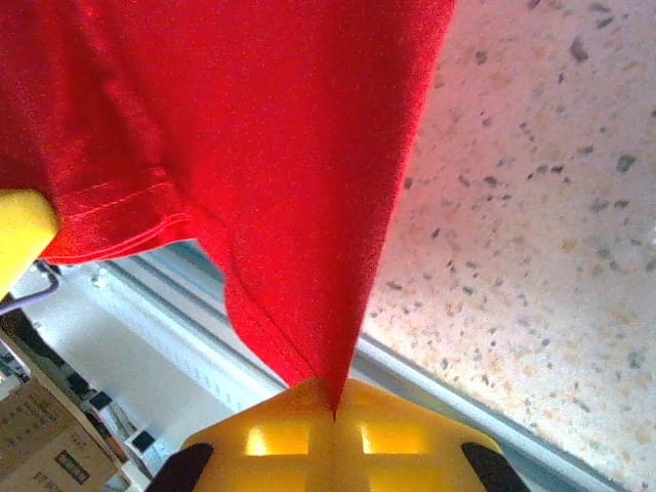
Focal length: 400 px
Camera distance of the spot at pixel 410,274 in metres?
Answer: 0.122 metres.
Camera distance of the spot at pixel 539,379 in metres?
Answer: 0.115 metres.
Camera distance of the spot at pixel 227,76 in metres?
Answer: 0.106 metres.
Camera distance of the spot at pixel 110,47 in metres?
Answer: 0.123 metres.
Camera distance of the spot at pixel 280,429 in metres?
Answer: 0.072 metres.
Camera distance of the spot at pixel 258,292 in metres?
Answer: 0.137 metres.
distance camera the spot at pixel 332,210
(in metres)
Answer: 0.107 metres.
